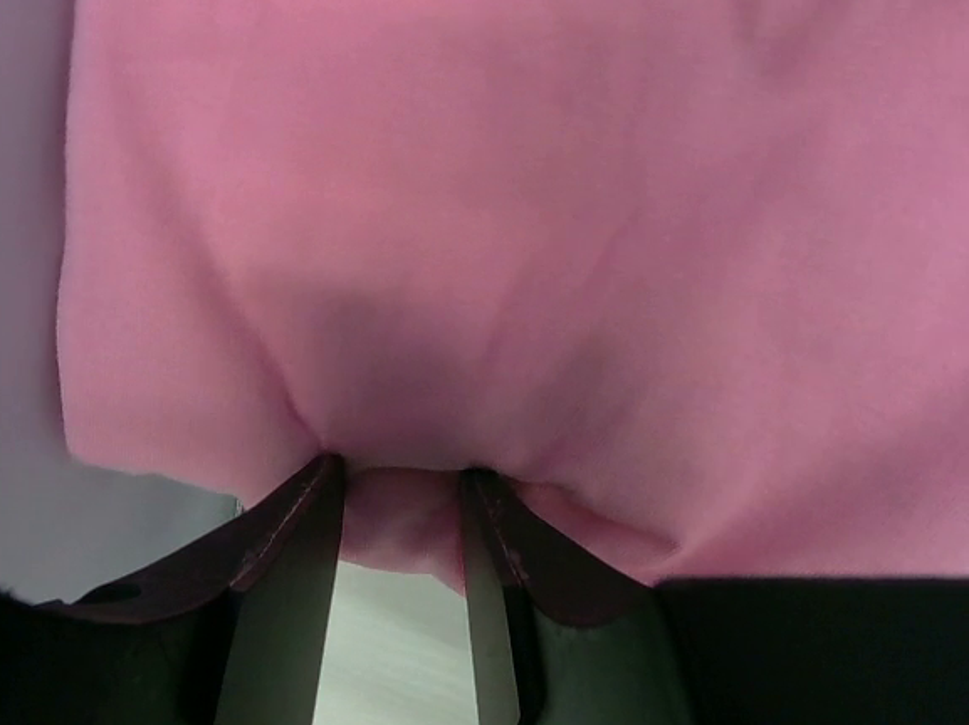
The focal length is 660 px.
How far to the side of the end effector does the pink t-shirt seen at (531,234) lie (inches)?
That's 1.0 inches to the right.

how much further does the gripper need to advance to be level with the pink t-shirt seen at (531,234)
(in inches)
The pink t-shirt seen at (531,234) is 1.0 inches ahead.

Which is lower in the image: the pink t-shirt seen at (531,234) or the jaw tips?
In the image, the jaw tips appear lower than the pink t-shirt seen at (531,234).

